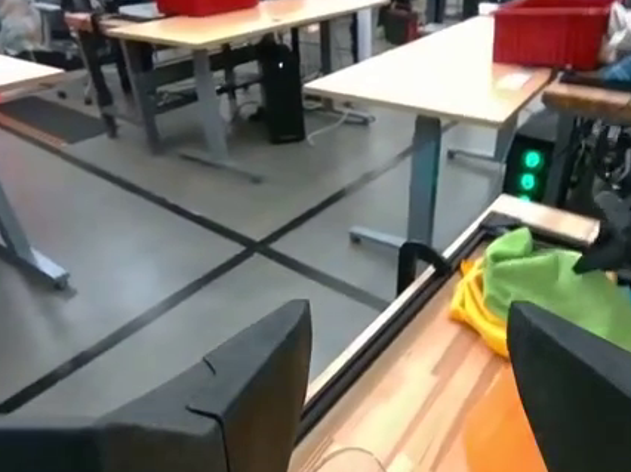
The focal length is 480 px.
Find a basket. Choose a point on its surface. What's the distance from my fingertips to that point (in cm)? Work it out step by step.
Where the fingertips would meet: at (416, 325), depth ≈ 11.0 cm
Basket: at (548, 25), depth ≈ 184.7 cm
Ahead = object depth − fingertip depth = 184.7 − 11.0 = 173.7 cm
Right of the fingertips ≈ 67.5 cm
Down from the fingertips ≈ -85.8 cm
Distance = √(ahead² + right² + down²) = √(173.7² + 67.5² + (-85.8)²) = 205.2 cm
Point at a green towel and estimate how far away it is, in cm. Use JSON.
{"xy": [528, 275], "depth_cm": 65.6}
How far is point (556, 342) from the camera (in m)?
0.084
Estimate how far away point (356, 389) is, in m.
0.594
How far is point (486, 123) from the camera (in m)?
1.471
